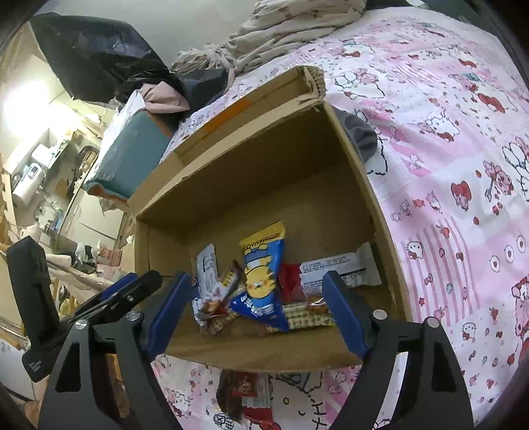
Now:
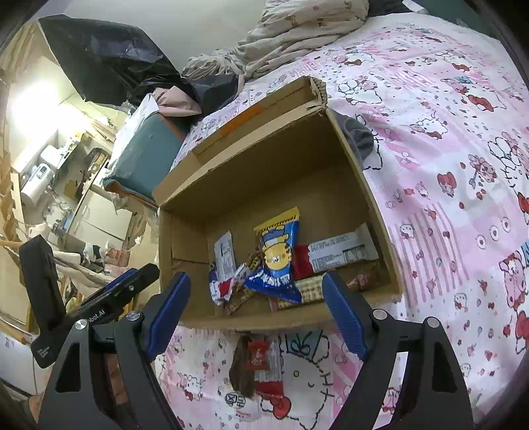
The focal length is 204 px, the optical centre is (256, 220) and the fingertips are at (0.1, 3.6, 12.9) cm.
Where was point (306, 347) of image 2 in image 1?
[297, 375]
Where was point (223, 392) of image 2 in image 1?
[211, 412]
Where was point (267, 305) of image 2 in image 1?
[253, 328]
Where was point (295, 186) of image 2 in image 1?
[286, 193]
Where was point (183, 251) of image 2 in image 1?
[161, 265]
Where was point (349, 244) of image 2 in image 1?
[348, 267]
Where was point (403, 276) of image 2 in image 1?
[409, 303]
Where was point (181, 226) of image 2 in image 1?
[159, 237]
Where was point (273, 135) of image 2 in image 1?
[263, 132]
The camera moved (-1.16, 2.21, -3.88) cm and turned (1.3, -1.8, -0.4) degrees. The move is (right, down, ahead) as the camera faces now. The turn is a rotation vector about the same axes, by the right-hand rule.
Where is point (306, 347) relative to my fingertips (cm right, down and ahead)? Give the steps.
Match in image 1: (297, 375)
Lens distortion: too large to triangulate
Depth ≈ 21.0 cm
Right of the camera ≈ 6.2 cm
Down from the camera ≈ 15.6 cm
From the fingertips = (right, down, depth) - fingertips = (6.2, 15.6, 21.0) - (0.1, 3.6, 12.9) = (6.1, 12.0, 8.1) cm
Is that point where the fingertips would close? no
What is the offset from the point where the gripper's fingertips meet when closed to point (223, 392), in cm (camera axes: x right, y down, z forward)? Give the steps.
Match in image 1: (211, 412)
Lens distortion: too large to triangulate
Depth ≈ 22.6 cm
Right of the camera ≈ -5.0 cm
Down from the camera ≈ 26.4 cm
From the fingertips = (right, down, depth) - fingertips = (-5.0, 26.4, 22.6) - (0.1, 3.6, 12.9) = (-5.1, 22.8, 9.7) cm
Is that point where the fingertips would close? no
